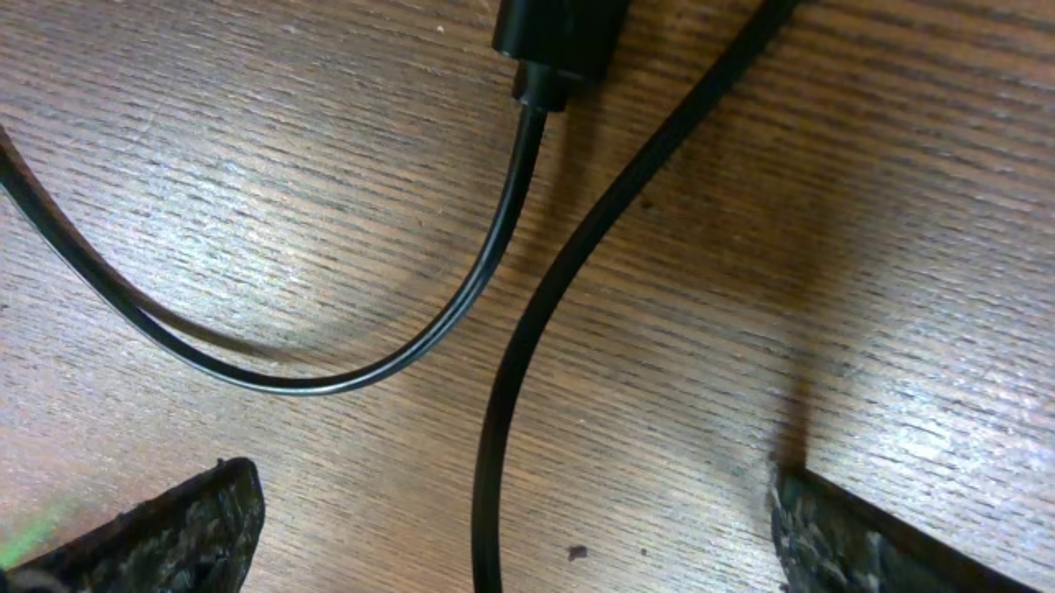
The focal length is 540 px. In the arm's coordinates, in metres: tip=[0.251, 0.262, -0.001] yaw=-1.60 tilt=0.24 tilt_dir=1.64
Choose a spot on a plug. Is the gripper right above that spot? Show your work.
Plug: at (554, 33)
Going straight down, the gripper lands at: (536, 444)
Error right in the image: about 0.003 m
Error up in the image: about 0.073 m
Image right, in the arm's axes = (cos(yaw), sin(yaw)) = (cos(-1.60), sin(-1.60)) = (-0.029, -1.000)
Image up, in the arm's axes = (-sin(yaw), cos(yaw)) = (1.000, -0.029)
Move = error right * image right + error up * image up = 0.003 * (-0.029, -1.000) + 0.073 * (1.000, -0.029) = (0.073, -0.005) m
Goal = tip + move = (0.251, 0.262) + (0.073, -0.005) = (0.324, 0.257) m
Length of the move = sqrt(0.073^2 + (-0.005)^2) = 0.073 m
Lined up (within 0.02 m)? 0.073 >= 0.02, so no
